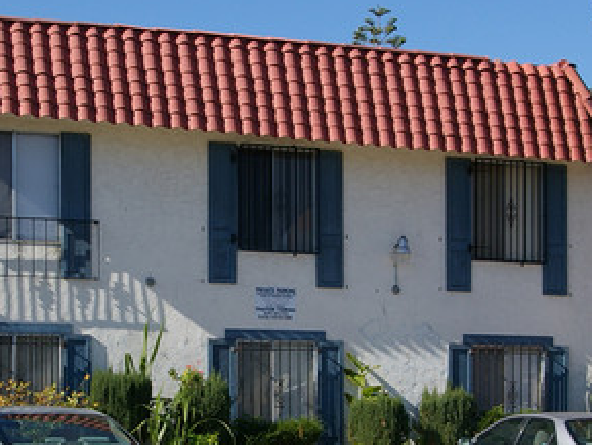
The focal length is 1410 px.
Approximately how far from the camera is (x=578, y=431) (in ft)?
54.6

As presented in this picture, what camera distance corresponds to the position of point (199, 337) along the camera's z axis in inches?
765

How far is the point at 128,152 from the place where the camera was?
63.3ft

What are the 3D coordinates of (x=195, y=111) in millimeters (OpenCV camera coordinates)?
(-1376, -1516, 19367)

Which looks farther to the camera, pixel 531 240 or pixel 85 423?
pixel 531 240

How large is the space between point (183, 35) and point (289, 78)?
5.38 feet

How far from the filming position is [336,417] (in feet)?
65.8

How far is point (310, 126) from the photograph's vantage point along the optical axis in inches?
784

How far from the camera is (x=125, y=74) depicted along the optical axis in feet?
63.2

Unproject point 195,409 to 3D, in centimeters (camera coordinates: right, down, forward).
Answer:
(-132, 246, 1851)

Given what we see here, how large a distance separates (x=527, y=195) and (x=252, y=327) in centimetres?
488

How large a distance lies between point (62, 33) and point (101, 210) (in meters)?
2.50

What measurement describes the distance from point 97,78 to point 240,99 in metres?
2.06

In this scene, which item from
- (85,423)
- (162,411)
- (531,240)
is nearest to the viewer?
(85,423)

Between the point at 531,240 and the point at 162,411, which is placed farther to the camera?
the point at 531,240

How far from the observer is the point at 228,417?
18.9 metres

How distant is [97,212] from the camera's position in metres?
19.0

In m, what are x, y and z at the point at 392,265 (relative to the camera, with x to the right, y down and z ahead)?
(1.39, 0.63, 20.70)

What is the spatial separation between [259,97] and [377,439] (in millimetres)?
5043

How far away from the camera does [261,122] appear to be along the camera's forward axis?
19661mm

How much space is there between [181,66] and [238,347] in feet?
13.1

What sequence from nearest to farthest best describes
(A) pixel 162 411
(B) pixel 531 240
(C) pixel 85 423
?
(C) pixel 85 423
(A) pixel 162 411
(B) pixel 531 240
